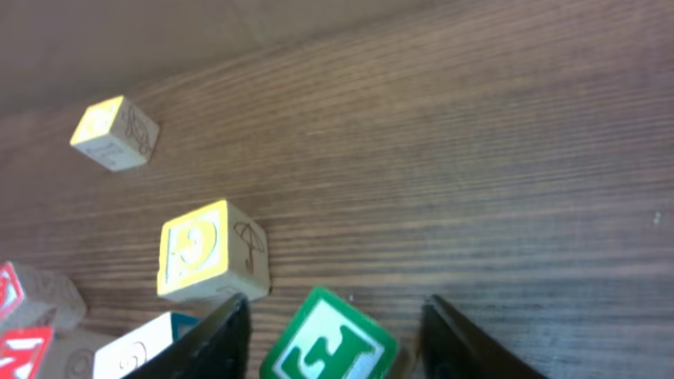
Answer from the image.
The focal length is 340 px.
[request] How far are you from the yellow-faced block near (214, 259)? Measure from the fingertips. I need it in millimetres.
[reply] ~48 mm
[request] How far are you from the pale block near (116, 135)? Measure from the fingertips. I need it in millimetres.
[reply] ~171 mm
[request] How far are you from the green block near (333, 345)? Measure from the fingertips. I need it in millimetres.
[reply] ~8 mm
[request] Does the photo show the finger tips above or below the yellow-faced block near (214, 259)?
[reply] below
